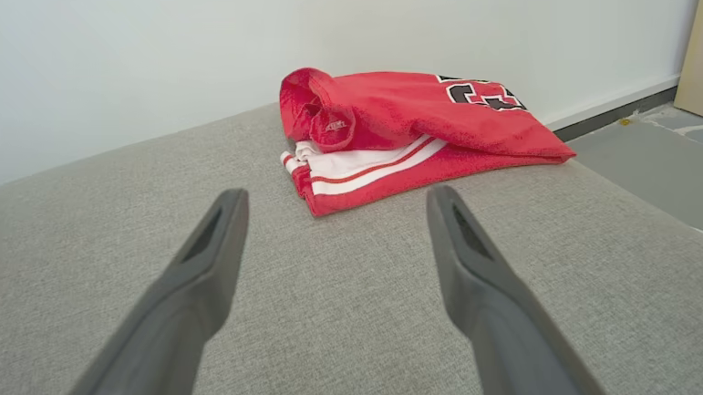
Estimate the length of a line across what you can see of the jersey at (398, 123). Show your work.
True size ~ 20.6 cm
Edges: (290, 147), (516, 97)
Size in pixels = sqrt((516 - 290)**2 + (147 - 97)**2) = 231 px
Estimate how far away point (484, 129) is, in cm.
33.4
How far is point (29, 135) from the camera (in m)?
0.579
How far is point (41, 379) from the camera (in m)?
0.215
